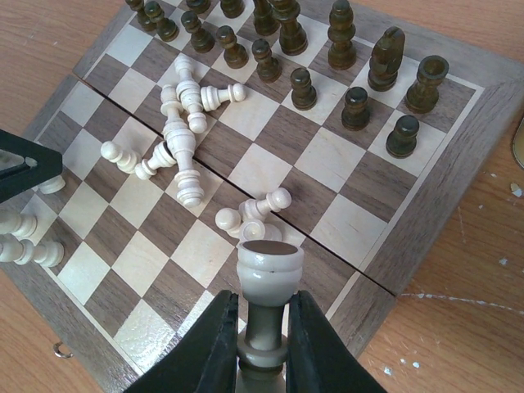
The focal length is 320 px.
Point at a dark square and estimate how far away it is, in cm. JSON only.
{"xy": [113, 300], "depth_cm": 19.8}
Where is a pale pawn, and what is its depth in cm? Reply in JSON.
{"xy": [214, 96], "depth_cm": 20.1}
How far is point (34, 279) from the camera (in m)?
0.217
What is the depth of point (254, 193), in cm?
19.1
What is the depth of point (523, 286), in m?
0.167
